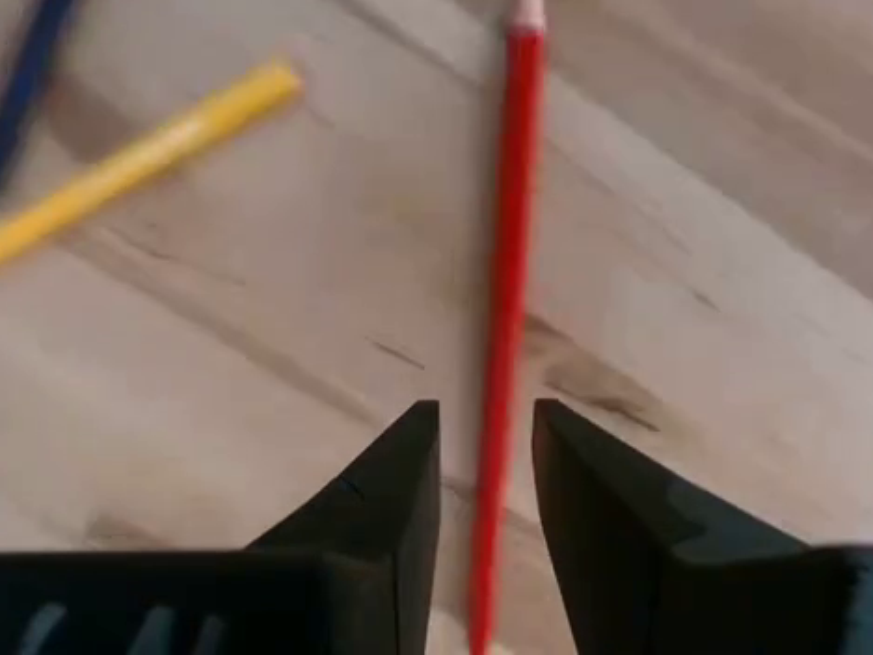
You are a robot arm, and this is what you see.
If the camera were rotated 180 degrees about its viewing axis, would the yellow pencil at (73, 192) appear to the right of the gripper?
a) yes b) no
a) yes
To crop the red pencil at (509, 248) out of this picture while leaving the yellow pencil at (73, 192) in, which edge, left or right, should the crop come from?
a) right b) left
a) right
